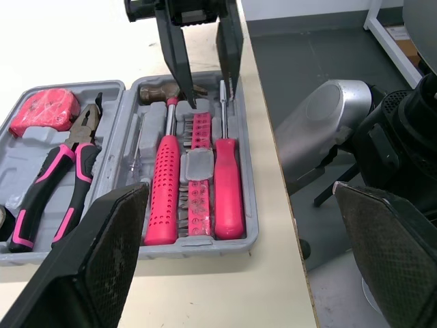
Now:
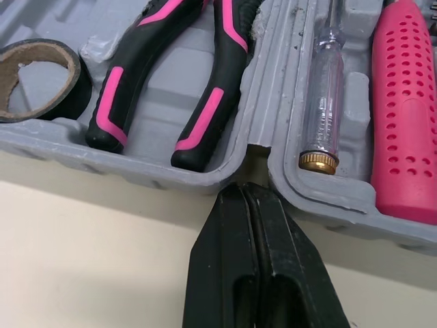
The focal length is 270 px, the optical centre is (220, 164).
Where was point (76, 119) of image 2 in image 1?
[6, 240]
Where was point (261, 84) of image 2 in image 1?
[93, 199]
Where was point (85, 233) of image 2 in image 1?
[13, 297]
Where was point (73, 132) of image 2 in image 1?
[2, 248]
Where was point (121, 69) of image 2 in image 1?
[24, 210]
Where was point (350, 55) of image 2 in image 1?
[147, 168]
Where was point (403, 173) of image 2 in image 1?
[152, 225]
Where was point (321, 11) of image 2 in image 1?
[127, 152]
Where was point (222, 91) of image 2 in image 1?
[73, 208]
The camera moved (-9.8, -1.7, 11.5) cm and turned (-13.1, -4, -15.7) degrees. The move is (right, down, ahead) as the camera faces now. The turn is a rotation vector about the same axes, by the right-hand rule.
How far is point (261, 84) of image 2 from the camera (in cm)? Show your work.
Same point in image 1: (93, 199)
Lens distortion: small
Without the rotation = (93, 199) rotated by (13.1, 4, 15.7) degrees = (118, 105)
Disparity in x = 118 - 261 = -143 px
Pixels from centre = 118 - 220 = -102 px
Depth = (focal length * move right - pixels from centre * move ahead) / disparity = (270 * (-9.8) - (-102) * 11.5) / (-143) = (-2646 - (-1173)) / (-143) = -1473 / (-143) = 10.3 cm
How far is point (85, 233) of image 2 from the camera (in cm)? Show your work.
Same point in image 1: (13, 297)
Lens distortion: small
Without the rotation = (13, 297) rotated by (13.1, 4, 15.7) degrees = (35, 173)
Disparity in y = 173 - 233 = -60 px
Pixels from centre = 173 - 164 = 9 px
Depth = (focal length * move down - pixels from centre * move ahead) / disparity = (270 * (-1.7) - 9 * 11.5) / (-60) = (-459 - 103.5) / (-60) = -562.5 / (-60) = 9.4 cm
